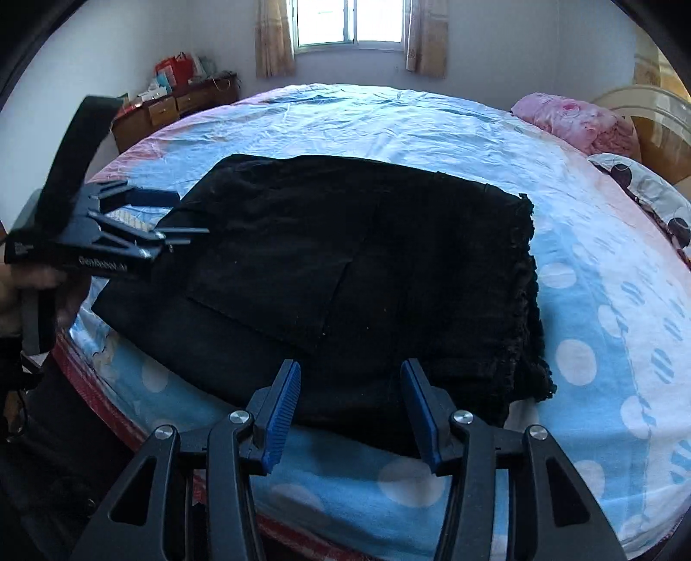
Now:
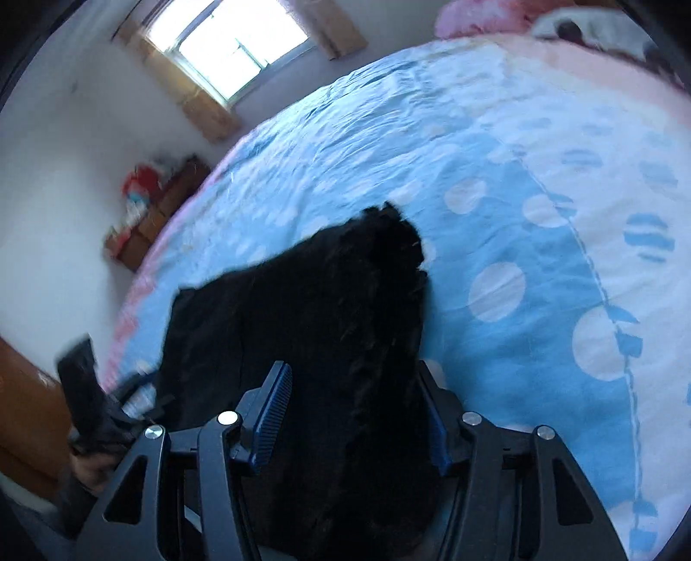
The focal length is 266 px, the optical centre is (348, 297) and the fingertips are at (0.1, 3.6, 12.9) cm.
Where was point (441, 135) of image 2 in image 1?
[513, 183]
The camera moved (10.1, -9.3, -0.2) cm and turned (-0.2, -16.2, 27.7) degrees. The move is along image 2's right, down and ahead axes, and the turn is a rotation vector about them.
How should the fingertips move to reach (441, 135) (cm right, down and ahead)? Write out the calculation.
Match in image 1: (513, 183)
Lens distortion: too large to triangulate
Depth by eye ~ 22.6 cm
Right of the camera ~ 9.7 cm
Down from the camera ~ -16.7 cm
Offset = (right, down, depth) - fingertips = (9.7, -16.7, 22.6) - (0.1, 3.6, 12.9) = (9.6, -20.3, 9.7) cm
Would closing now pinch that exact spot? no
